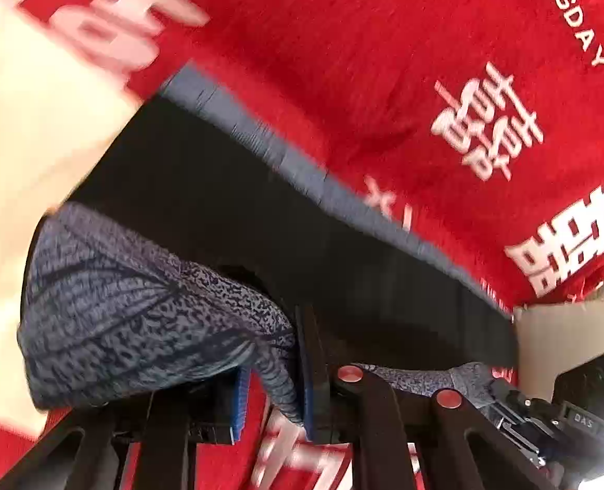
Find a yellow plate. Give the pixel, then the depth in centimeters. I can't answer that: there isn't a yellow plate in the photo.
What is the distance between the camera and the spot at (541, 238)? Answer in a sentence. It's about 53.4 centimeters away.
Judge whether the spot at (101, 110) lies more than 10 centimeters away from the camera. yes
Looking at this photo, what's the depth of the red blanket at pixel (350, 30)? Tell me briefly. Somewhere near 30.6 centimeters.
